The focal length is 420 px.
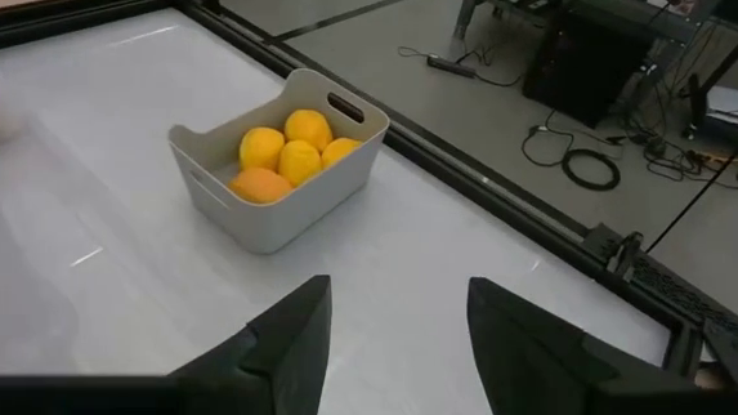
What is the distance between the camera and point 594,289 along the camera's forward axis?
441 mm

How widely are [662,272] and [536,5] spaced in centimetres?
279.7

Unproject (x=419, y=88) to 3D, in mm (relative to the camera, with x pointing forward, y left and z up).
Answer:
(2296, -273, 648)

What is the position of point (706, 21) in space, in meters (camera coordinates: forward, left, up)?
(2.033, -1.627, 0.897)

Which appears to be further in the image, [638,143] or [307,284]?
[638,143]

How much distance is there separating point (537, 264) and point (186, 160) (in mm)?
371

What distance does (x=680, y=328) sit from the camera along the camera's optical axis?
410 millimetres

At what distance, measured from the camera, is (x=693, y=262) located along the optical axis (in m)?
1.722

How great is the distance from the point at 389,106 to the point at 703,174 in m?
1.671

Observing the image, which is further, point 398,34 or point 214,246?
point 398,34

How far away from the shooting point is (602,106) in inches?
87.94

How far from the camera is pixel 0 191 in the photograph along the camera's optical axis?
0.411 m

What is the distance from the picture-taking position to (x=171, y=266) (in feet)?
1.259

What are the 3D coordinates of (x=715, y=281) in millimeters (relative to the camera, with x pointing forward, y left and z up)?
(1662, -1389, -297)

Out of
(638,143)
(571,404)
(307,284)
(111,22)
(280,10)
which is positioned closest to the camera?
(571,404)

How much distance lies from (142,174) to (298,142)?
0.578 ft

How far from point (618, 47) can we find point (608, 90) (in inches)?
8.71

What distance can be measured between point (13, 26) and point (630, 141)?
257.0 cm

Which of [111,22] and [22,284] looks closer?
[22,284]

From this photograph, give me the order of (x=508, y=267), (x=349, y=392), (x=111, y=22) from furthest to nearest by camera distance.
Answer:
1. (x=111, y=22)
2. (x=508, y=267)
3. (x=349, y=392)

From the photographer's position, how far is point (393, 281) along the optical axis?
0.410m

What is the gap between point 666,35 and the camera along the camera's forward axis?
78.11 inches

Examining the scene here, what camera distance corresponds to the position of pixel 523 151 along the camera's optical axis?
206.3cm
